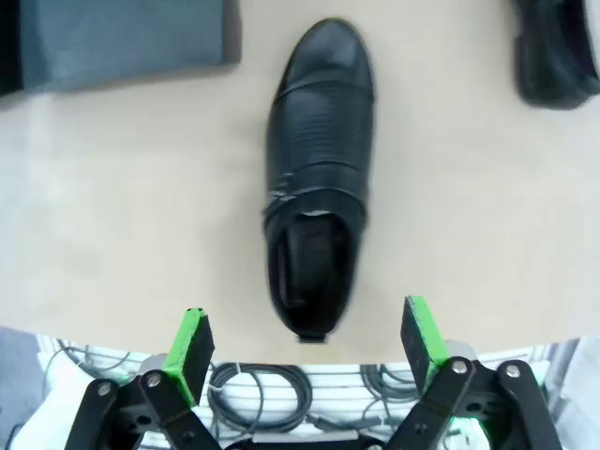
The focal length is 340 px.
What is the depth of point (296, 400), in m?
0.544
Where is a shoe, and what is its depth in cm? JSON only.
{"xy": [320, 135], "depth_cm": 24.3}
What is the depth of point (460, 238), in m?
0.326
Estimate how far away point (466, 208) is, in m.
0.318
